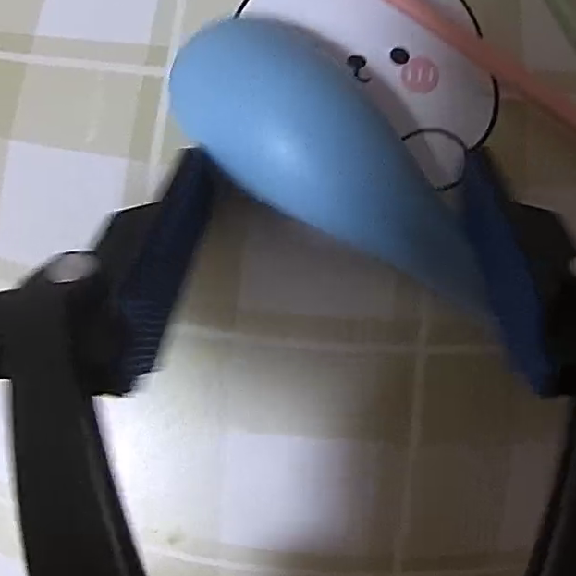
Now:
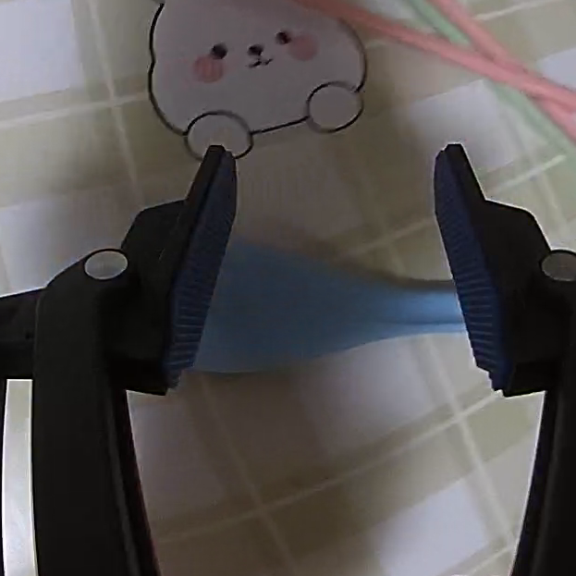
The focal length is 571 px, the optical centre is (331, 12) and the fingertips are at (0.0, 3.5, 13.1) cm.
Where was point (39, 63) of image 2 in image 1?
[112, 8]
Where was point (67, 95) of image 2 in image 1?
[126, 51]
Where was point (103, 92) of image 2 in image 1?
[161, 58]
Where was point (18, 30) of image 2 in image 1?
out of view
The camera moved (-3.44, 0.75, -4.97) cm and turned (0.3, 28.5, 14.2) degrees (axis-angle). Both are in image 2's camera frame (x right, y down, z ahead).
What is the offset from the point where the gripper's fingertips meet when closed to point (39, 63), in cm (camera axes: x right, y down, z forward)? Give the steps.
Match in image 1: (112, 8)
Lens distortion: noticeable, but triangulation still works here
Corrected for the turn = (112, 8) rotated by (-0.3, -28.5, -14.2) degrees = (-323, 133)
Shift in x = -323 - 39 = -362 px
Pixels from centre = -323 - 331 = -654 px
Depth = (focal length × move right - pixels from centre × move ahead) / shift = (571 × (-3.44) - (-654) × (-4.97)) / (-362) = (-1964.24 - 3250.38) / (-362) = -5214.62 / (-362) = 14.4 cm
Right of the camera ≈ -8.2 cm
Down from the camera ≈ 1.4 cm
From the fingertips = (right, down, depth) - fingertips = (-8.2, 1.4, 14.4) - (0.0, 3.5, 13.1) = (-8.2, -2.1, 1.3) cm
Is that point where the fingertips would close? no
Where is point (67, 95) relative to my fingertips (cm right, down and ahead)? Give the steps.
Match in image 1: (126, 51)
Lens distortion: noticeable, but triangulation still works here
Corrected for the turn = (126, 51) rotated by (-0.3, -28.5, -14.2) degrees = (-278, 184)
Shift in x = -278 - 67 = -345 px
Pixels from centre = -278 - 331 = -609 px
Depth = (focal length × move right - pixels from centre × move ahead) / shift = (571 × (-3.44) - (-609) × (-4.97)) / (-345) = (-1964.24 - 3026.73) / (-345) = -4990.97 / (-345) = 14.5 cm
Right of the camera ≈ -7.3 cm
Down from the camera ≈ 2.3 cm
From the fingertips = (right, down, depth) - fingertips = (-7.3, 2.3, 14.5) - (0.0, 3.5, 13.1) = (-7.3, -1.2, 1.4) cm
Is that point where the fingertips would close? no
